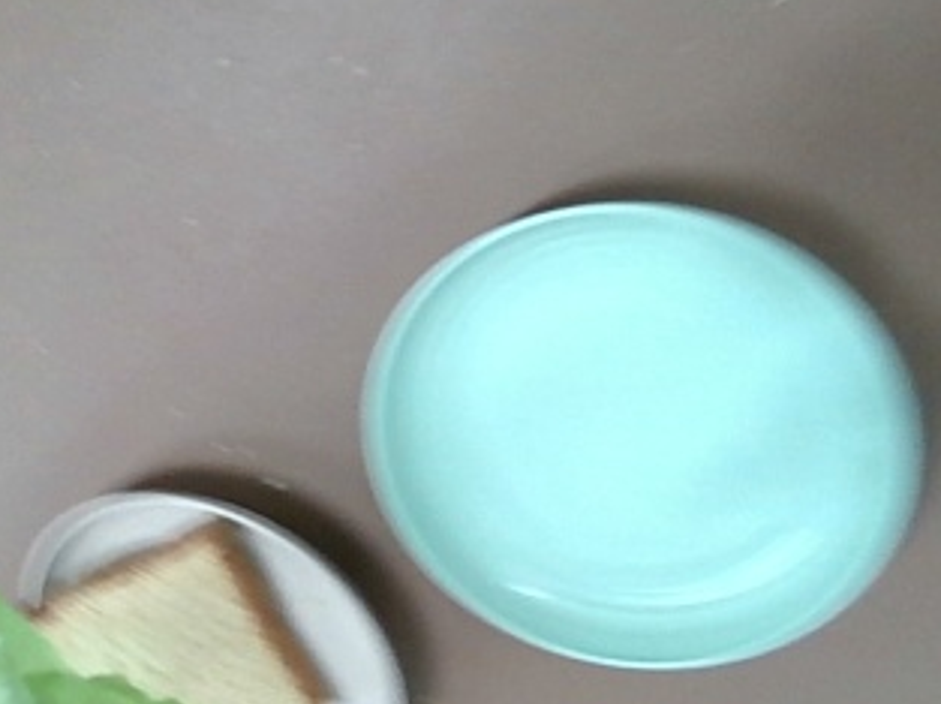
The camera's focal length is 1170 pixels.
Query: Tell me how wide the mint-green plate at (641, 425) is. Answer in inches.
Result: The mint-green plate at (641, 425): about 7.9 in.
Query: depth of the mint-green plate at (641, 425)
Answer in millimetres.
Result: The depth is 451 mm.
